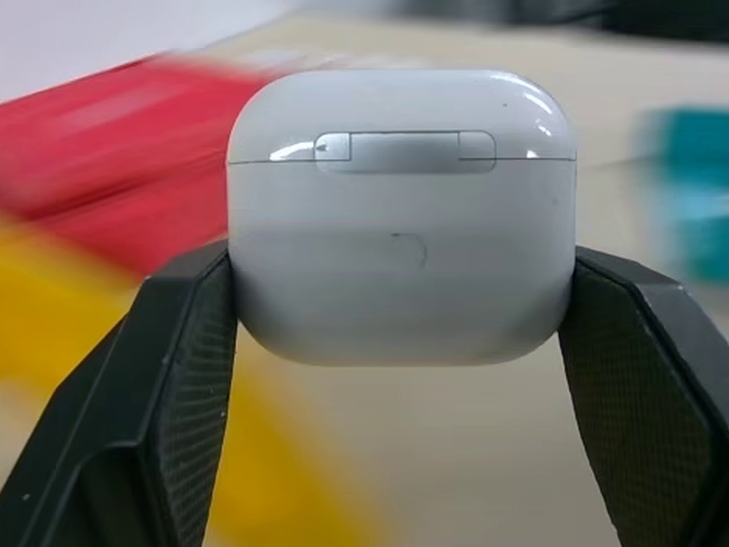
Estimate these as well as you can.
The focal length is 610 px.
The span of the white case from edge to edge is 5.0 cm.
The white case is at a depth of 8.2 cm.
